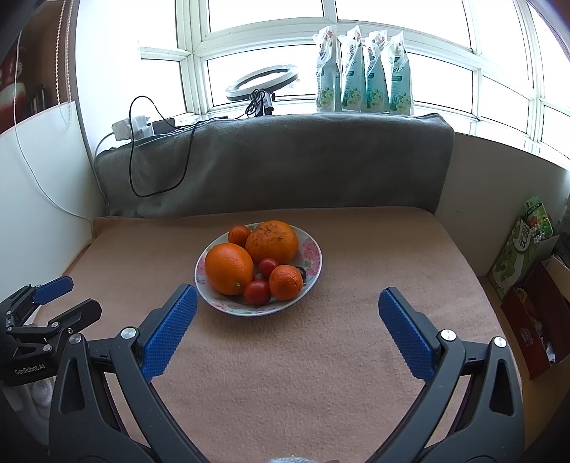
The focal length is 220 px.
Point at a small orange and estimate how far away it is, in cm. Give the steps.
Position in the image: (285, 280)
Edges: (269, 282), (302, 282)
Size in the image = 302 - 269 = 33 px
Real size ≈ 3.7 cm
Depth = focal length * real size / size in the image = 220 * 3.7 / 33 = 24.7 cm
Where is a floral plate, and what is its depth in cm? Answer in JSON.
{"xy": [307, 258], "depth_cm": 30.5}
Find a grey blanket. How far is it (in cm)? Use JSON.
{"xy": [341, 160], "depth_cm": 35.8}
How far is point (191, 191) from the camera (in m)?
0.396
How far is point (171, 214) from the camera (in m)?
0.437
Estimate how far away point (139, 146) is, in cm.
35.5
